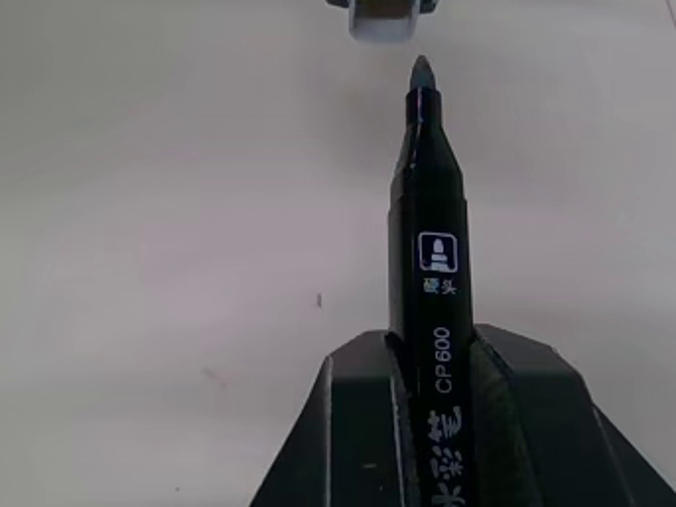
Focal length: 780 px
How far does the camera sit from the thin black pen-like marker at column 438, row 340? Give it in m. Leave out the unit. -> 0.091
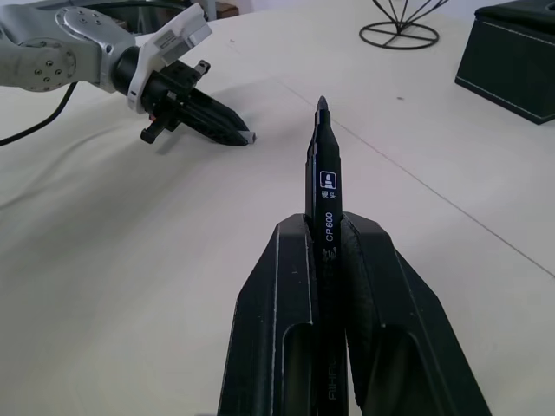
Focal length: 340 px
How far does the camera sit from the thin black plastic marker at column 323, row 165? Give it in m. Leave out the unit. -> 0.099
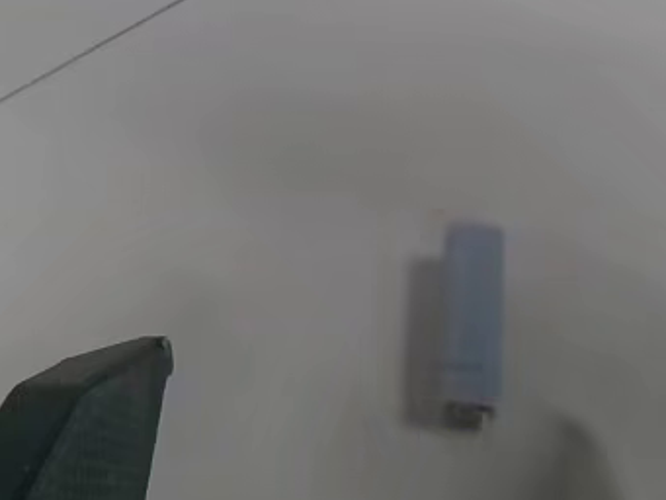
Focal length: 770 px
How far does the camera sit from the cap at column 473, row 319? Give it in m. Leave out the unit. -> 0.121
